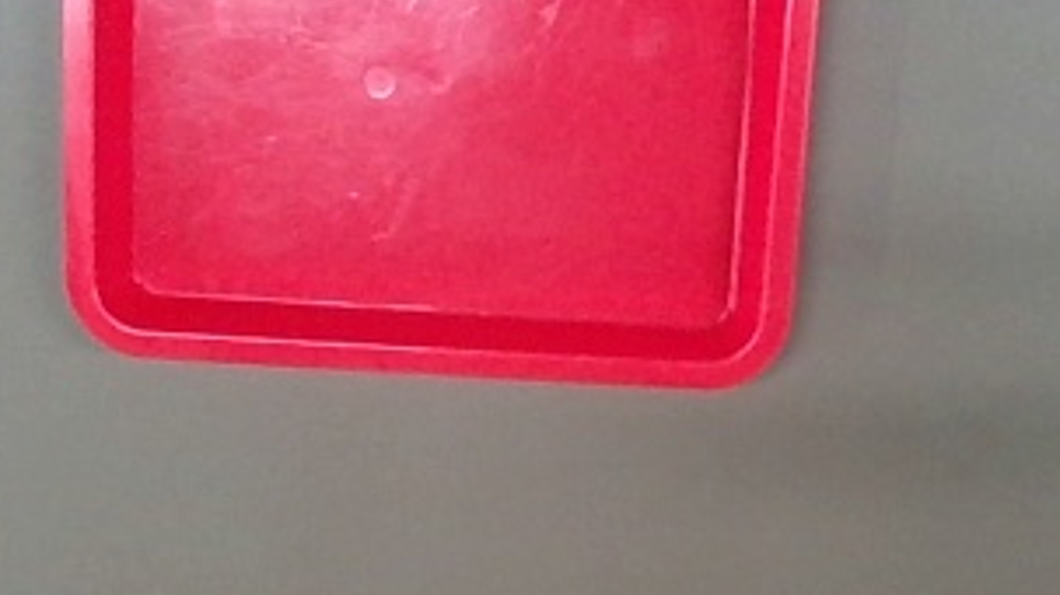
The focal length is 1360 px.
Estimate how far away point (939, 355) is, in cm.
65.9
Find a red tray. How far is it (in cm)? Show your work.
Position in the image: (439, 57)
Edge pixels: (65, 53), (809, 95)
Span in the image = √((809 − 65)² + (95 − 53)²) = 745 px
Physical span ≈ 33.0 cm
Distance = focal length × physical span ÷ span in the image = 1360 × 33.0 ÷ 745 = 60.2 cm
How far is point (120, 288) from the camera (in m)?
0.63
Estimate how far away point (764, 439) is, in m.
0.67
